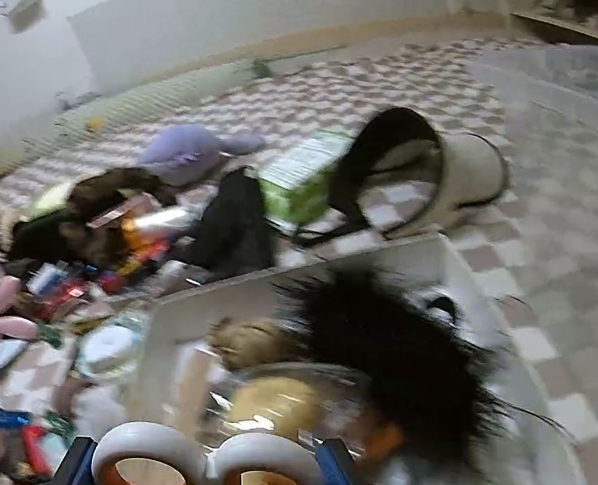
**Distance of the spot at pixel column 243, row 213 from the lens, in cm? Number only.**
48.2

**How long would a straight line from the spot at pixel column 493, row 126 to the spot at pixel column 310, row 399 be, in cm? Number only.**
60.0

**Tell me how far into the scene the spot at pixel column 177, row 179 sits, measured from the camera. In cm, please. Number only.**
63.9

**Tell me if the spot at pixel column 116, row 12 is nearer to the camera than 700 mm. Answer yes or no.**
no

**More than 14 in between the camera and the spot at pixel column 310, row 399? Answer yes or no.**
no

